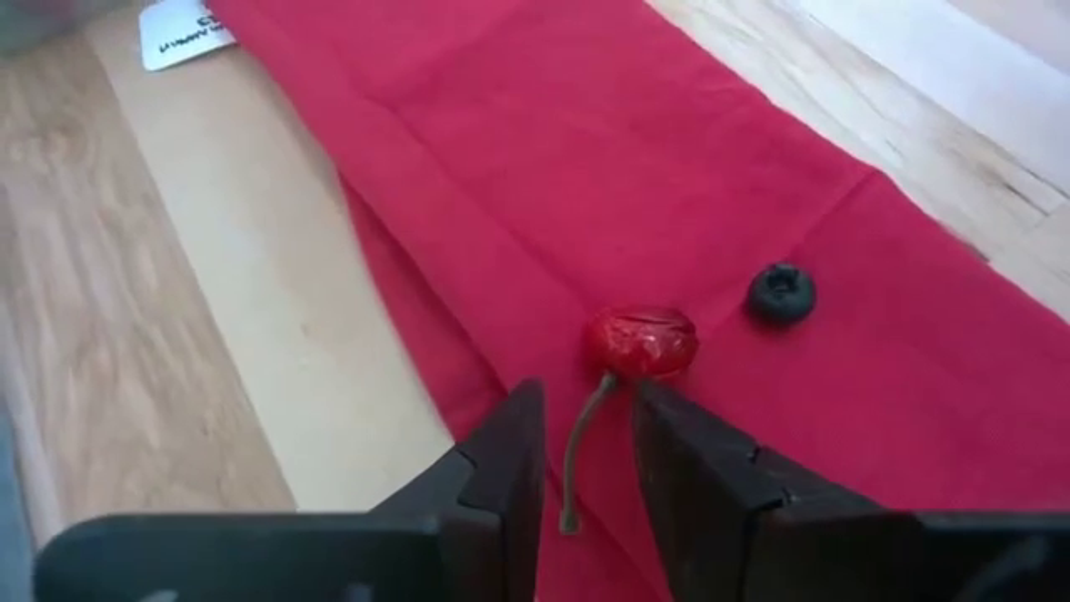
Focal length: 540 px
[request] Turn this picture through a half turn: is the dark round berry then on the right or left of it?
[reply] Left.
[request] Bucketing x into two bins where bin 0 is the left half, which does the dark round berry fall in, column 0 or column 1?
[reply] Column 1.
